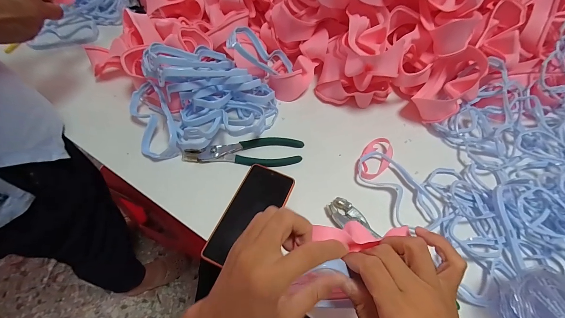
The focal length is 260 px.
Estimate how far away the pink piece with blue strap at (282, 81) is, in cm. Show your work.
Edges: (226, 43), (308, 86)
Real size across the line of sight ≈ 18.2 cm
Apparent size = √((308 - 226)² + (86 - 43)²) = 93 px
Depth = focal length × real size / apparent size = 260 × 18.2 / 93 = 50.9 cm
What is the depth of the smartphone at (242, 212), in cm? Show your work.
Edges: (276, 171), (219, 267)
Real size across the line of sight ≈ 16.8 cm
Apparent size = √((276 - 219)² + (267 - 171)²) = 112 px
Depth = focal length × real size / apparent size = 260 × 16.8 / 112 = 39.0 cm
